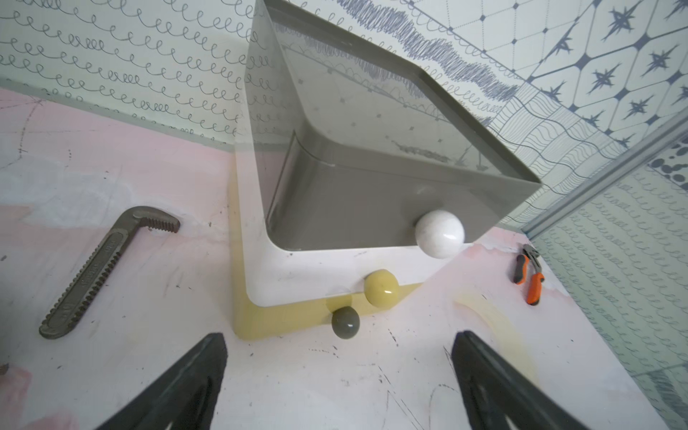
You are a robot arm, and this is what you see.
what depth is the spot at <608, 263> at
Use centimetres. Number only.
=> 56.2
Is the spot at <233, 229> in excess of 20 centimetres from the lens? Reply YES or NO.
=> YES.
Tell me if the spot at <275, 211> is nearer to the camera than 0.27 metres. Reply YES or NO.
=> YES.
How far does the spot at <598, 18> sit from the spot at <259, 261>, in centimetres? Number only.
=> 55.4
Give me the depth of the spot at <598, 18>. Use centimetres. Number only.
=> 35.0
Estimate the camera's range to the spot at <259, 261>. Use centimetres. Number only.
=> 15.3
